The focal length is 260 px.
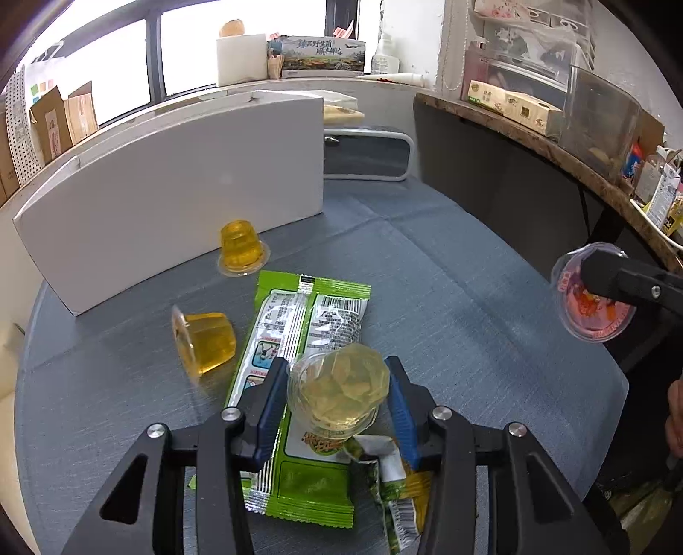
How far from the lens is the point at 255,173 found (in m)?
0.189

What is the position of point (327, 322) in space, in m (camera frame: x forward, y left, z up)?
(0.154, 0.005, -0.016)

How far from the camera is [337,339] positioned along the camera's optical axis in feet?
0.484

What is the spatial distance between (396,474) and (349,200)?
0.260m

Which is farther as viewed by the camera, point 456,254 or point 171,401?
point 456,254

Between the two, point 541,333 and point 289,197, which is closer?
point 541,333

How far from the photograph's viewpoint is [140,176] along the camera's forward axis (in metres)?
0.134

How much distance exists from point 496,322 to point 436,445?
0.143 meters

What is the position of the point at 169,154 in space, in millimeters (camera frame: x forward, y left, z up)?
(137, 118, 99)

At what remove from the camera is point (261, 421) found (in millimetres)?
74

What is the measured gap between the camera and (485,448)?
62mm

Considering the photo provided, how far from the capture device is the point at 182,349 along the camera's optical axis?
13.0 centimetres

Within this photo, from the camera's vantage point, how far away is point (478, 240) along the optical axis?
242 millimetres

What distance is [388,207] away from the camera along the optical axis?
0.270m

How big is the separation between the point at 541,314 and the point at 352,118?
1.144 ft

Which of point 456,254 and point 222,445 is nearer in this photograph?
point 222,445

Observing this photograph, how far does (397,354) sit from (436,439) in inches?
3.45

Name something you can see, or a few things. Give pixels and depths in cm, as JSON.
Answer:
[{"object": "small yellow-green snack packet", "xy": [401, 490], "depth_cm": 8.4}, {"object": "white box", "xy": [170, 197], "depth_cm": 16.0}, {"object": "pale yellow jelly cup", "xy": [339, 390], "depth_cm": 10.0}, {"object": "wooden shelf", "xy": [533, 136], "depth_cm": 31.6}, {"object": "green snack packet", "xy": [316, 485], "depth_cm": 9.6}]
